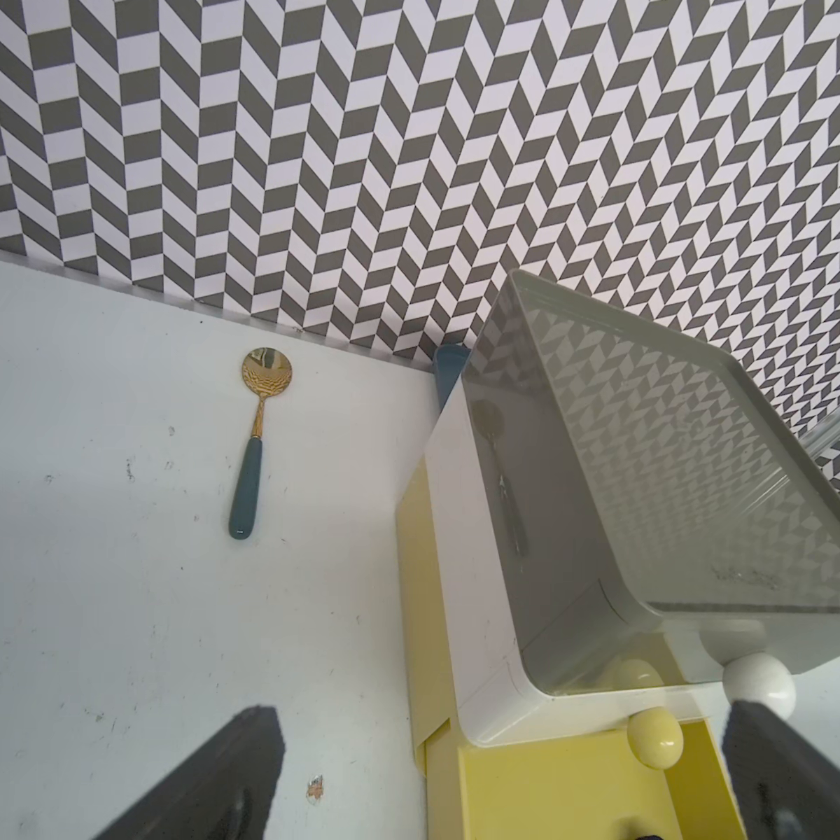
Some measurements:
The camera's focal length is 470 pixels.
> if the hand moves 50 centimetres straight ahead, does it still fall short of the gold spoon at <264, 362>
no
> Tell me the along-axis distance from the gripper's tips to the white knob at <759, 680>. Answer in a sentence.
Counting only the direction the gripper points, the white knob at <759, 680> is ahead of the jaw tips by 7.8 centimetres.
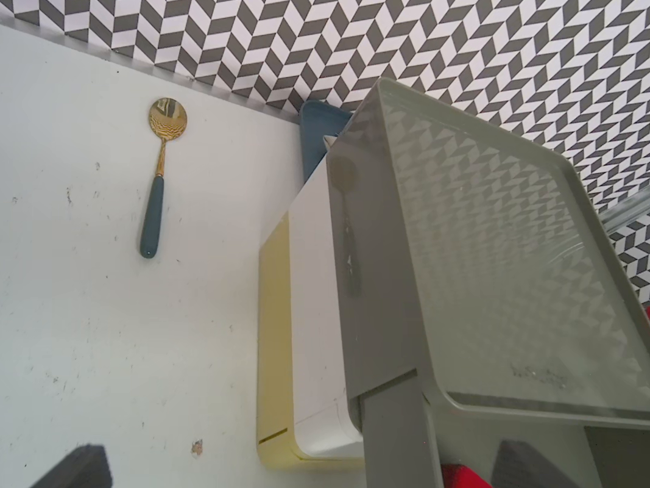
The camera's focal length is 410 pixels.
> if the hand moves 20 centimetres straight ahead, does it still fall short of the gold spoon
yes
